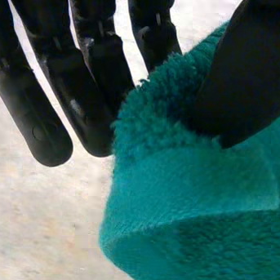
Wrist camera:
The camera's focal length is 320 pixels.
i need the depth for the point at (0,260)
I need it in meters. 0.616 meters
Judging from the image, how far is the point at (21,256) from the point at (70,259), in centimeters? 10.7 centimeters
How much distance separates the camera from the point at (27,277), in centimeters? 58.5 centimeters
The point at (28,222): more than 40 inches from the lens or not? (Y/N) N
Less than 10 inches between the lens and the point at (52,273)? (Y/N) N
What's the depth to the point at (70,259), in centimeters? 57.7 centimeters
